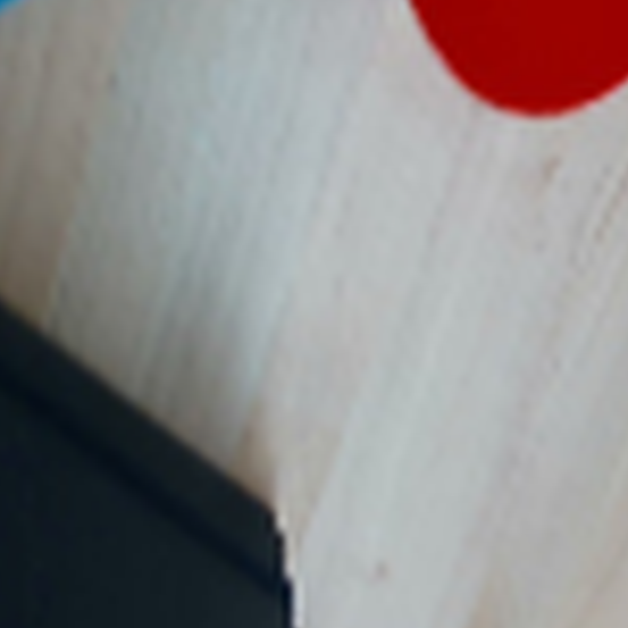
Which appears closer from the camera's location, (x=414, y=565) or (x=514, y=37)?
(x=514, y=37)

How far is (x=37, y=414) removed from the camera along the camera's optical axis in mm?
294

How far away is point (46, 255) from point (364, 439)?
0.120m

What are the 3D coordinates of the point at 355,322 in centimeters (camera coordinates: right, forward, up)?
(1.4, 35.1, -0.2)

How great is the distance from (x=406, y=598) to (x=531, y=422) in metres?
0.068

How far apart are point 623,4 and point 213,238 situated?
132mm

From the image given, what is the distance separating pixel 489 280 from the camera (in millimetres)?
353

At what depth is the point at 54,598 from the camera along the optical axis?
0.248 meters

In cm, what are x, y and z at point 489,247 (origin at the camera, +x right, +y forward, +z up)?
(5.8, 35.0, 1.7)

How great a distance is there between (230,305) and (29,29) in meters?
0.092

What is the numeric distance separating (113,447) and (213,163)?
7.5 centimetres

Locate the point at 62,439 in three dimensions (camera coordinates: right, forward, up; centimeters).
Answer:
(-7.3, 29.5, -2.7)

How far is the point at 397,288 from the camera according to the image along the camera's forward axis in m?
0.349

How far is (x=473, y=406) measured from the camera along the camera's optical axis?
0.367 m

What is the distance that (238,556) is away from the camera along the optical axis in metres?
0.318

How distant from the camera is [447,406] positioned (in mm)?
366

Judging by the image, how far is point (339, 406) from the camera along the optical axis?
359 mm

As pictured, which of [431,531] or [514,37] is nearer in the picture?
[514,37]

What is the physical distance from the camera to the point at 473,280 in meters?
0.353
